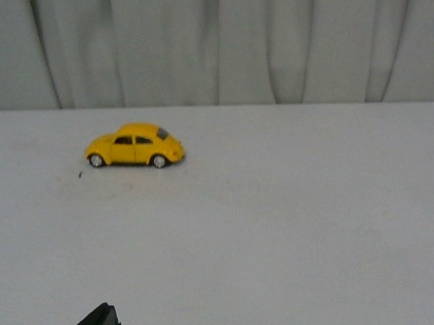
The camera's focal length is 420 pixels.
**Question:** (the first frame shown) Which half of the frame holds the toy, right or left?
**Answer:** Left.

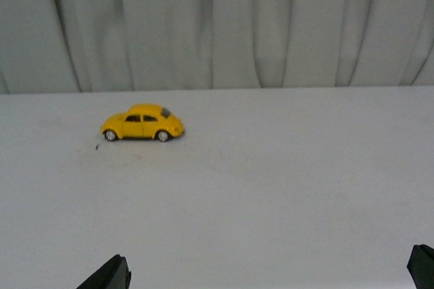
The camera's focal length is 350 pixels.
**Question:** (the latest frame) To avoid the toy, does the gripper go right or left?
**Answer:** Right.

